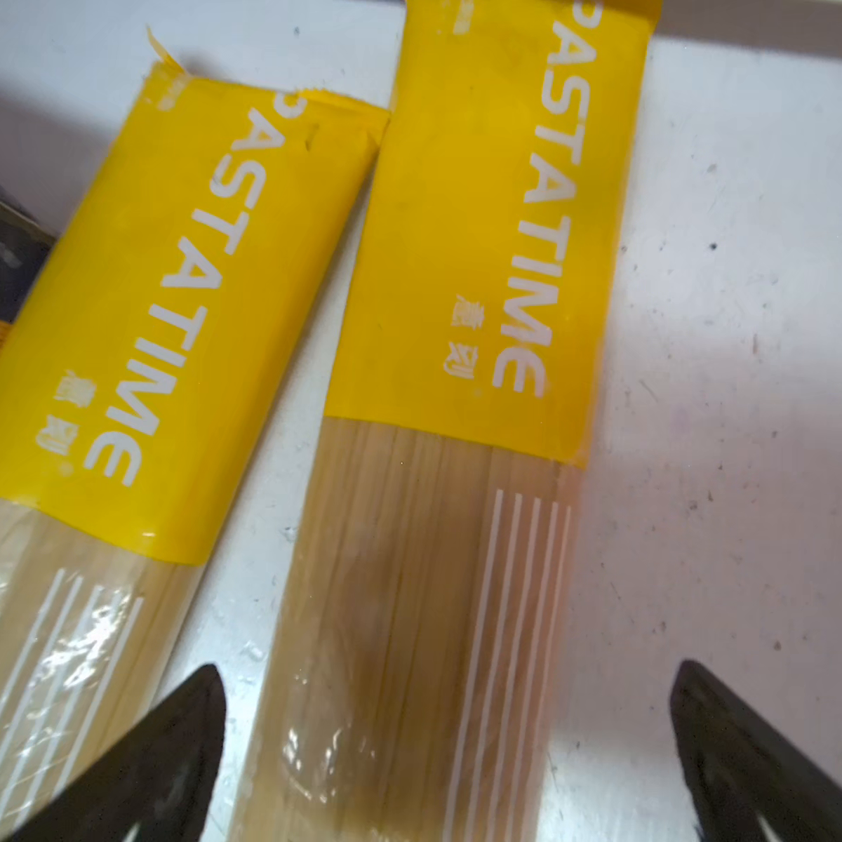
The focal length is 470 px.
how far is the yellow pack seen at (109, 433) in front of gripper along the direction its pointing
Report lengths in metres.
roughly 0.060 metres

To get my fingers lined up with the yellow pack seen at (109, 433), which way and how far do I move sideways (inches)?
3.7 inches to the left

